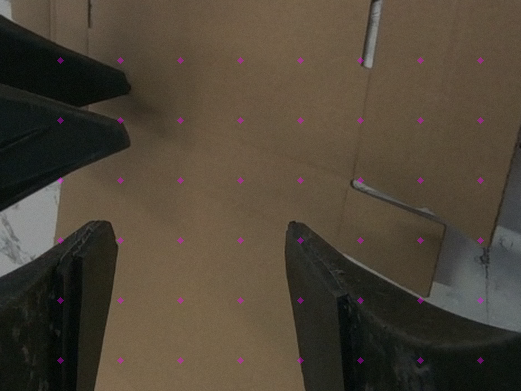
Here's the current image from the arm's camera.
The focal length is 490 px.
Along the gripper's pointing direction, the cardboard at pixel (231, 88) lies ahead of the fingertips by 88 mm.
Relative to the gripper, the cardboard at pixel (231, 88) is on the right.
